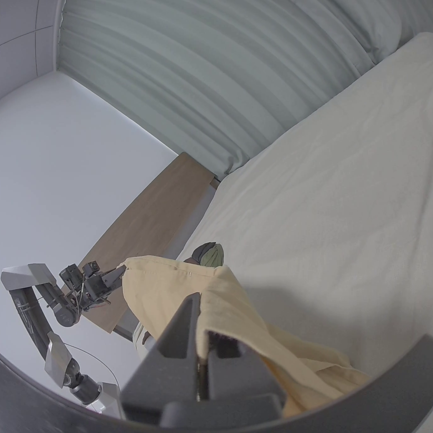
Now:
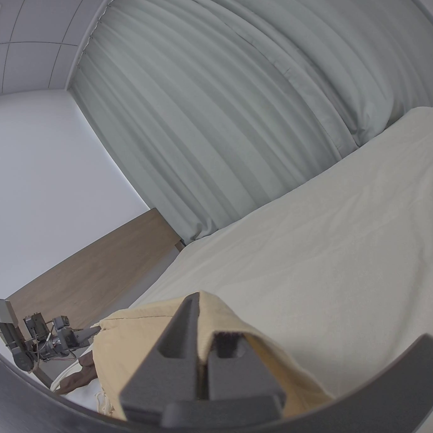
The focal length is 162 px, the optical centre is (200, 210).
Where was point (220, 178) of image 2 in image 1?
[245, 108]
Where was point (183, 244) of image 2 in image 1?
[218, 180]
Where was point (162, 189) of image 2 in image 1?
[187, 131]
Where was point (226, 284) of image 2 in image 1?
[279, 194]
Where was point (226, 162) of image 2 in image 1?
[247, 91]
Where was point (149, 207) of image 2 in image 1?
[177, 153]
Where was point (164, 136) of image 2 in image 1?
[177, 78]
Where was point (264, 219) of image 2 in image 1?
[297, 138]
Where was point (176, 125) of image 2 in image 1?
[188, 64]
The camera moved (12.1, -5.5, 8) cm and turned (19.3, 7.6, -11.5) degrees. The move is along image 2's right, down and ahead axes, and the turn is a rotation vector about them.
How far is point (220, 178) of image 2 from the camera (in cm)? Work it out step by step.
In image 1: (245, 108)
Lens distortion: too large to triangulate
Depth ≈ 110.2 cm
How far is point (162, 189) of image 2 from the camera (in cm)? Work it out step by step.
In image 1: (187, 131)
Lens distortion: too large to triangulate
Depth ≈ 135.8 cm
